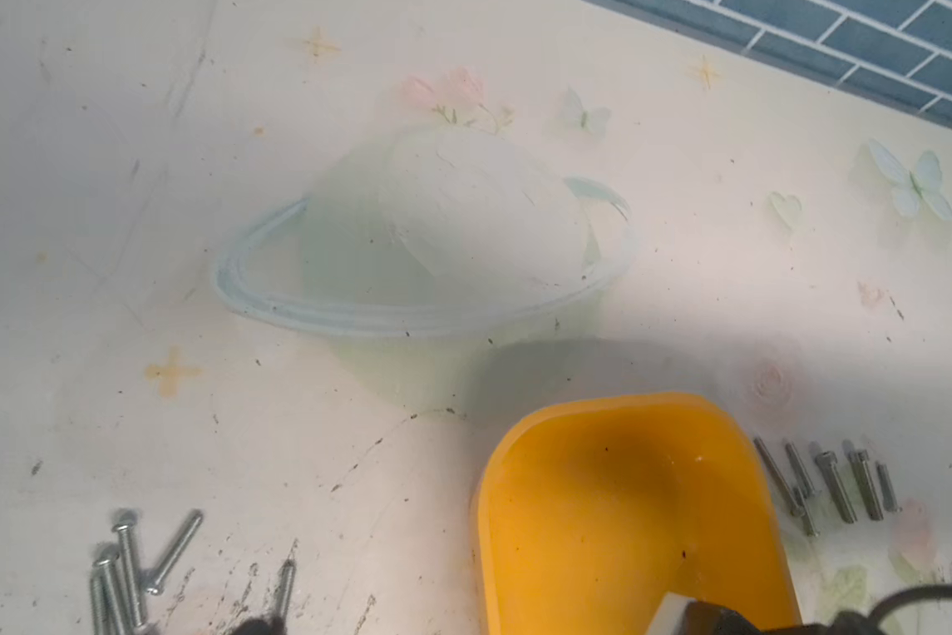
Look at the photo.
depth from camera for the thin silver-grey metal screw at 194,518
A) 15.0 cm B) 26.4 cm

B

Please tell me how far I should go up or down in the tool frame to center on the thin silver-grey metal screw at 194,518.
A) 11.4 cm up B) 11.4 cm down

B

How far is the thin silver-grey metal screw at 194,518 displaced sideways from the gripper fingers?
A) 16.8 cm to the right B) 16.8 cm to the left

B

